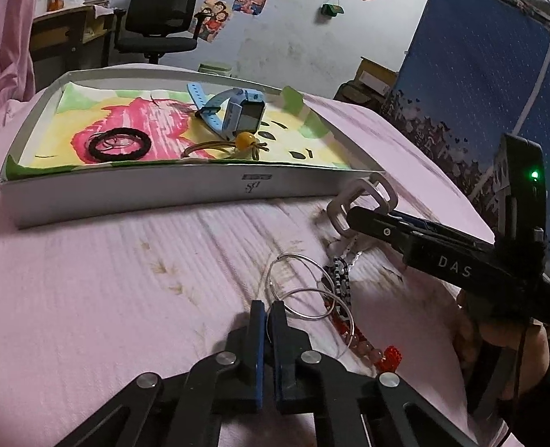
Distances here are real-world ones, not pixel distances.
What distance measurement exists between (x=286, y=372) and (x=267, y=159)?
0.653 feet

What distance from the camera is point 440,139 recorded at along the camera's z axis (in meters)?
1.034

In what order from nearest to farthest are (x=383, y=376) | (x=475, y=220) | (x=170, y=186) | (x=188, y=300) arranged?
1. (x=383, y=376)
2. (x=188, y=300)
3. (x=170, y=186)
4. (x=475, y=220)

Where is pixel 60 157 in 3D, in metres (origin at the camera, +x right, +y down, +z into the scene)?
(-0.161, -0.055, 0.135)

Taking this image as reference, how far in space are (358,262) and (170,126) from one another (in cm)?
21.2

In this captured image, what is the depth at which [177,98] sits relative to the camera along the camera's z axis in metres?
0.283

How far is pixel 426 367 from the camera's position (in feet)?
0.408

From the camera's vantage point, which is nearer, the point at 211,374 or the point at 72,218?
the point at 211,374

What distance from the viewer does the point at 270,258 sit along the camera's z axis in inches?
5.64

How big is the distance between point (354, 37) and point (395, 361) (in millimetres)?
2863

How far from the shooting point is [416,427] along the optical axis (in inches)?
1.78

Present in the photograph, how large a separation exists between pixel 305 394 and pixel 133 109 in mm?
287

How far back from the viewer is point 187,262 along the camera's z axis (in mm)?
117

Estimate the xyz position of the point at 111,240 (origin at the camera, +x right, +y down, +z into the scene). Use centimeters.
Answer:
(-8.4, 0.7, 11.0)

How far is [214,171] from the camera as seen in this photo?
144mm

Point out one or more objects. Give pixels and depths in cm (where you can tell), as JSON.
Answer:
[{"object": "shallow white tray", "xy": [172, 192], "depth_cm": 13.9}, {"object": "black-and-white chain", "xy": [342, 278]}, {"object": "cord", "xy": [246, 139]}, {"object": "black bracelet", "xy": [119, 146]}, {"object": "blue starry panel", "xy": [496, 94]}, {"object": "blue smartwatch", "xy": [237, 112], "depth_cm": 20.7}]

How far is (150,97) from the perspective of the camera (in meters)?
0.262

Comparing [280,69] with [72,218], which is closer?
[72,218]
